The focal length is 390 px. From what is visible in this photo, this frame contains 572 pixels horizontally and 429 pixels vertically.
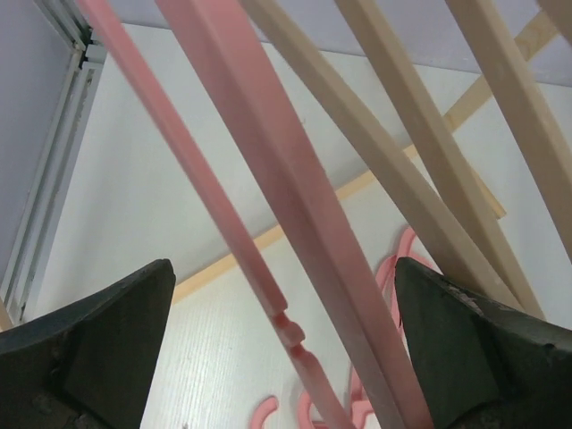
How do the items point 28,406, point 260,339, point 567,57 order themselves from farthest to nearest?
point 567,57
point 260,339
point 28,406

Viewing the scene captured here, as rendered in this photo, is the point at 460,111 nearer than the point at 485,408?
No

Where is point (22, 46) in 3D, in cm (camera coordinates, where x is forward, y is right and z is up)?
(48.8, -33.4, 21.3)

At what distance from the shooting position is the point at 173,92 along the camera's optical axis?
54.0 centimetres

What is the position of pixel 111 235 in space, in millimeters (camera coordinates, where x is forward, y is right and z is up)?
(489, -221, -27)

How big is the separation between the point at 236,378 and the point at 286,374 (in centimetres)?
5.9

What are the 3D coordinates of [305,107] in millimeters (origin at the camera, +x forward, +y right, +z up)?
(541, 27, 149)

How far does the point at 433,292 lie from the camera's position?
0.357ft

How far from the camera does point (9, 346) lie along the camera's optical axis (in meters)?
0.069

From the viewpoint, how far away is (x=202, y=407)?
444 millimetres

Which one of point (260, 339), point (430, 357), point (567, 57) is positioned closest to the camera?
point (430, 357)

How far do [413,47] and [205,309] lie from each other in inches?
17.69

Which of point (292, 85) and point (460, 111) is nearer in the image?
point (460, 111)

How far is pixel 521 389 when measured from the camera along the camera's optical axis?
6.9cm

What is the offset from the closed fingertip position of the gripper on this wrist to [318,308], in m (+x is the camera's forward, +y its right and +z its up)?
(0.326, 0.041, -0.097)

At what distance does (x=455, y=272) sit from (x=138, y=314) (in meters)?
0.094

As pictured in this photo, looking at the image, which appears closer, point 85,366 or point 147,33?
point 85,366

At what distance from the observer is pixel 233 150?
20.56 inches

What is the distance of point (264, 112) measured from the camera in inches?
3.68

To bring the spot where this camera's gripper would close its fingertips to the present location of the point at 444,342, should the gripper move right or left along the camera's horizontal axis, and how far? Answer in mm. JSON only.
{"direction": "right", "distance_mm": 43}

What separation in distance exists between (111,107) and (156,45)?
0.115m

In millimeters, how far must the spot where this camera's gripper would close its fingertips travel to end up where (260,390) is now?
356

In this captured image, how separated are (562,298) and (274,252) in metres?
0.374

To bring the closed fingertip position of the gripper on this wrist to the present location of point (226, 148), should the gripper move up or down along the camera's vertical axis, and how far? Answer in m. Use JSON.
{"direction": "up", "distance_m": 0.108}

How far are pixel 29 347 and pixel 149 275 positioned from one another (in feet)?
0.176

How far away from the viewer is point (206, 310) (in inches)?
18.51

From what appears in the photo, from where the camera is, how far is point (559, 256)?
1.648 feet
